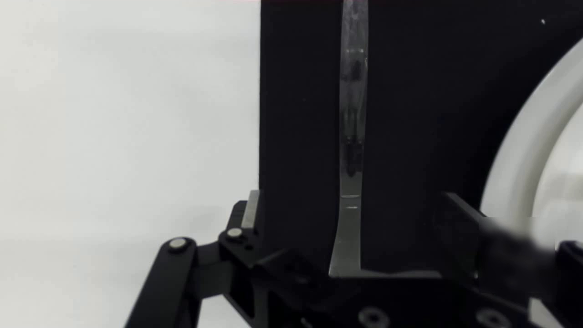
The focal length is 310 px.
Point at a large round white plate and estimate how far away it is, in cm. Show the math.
Position in the image: (555, 99)
Edge pixels: (513, 121), (556, 140)
Size in pixels = sqrt((556 - 513)^2 + (140 - 121)^2) = 47 px
True size: about 2.5 cm
Depth = focal length * true size / size in pixels = 310 * 2.5 / 47 = 16.5 cm
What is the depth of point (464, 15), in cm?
16.3
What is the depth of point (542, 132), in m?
0.165
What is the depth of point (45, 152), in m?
0.185
